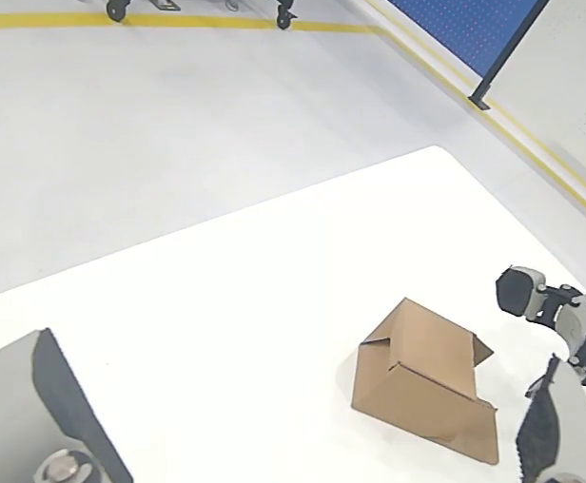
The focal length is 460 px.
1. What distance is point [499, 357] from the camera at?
~54.7 centimeters
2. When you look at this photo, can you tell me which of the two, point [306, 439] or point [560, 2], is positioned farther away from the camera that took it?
point [560, 2]
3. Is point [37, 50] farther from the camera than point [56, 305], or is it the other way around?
point [37, 50]
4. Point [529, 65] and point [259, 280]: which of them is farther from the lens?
point [529, 65]
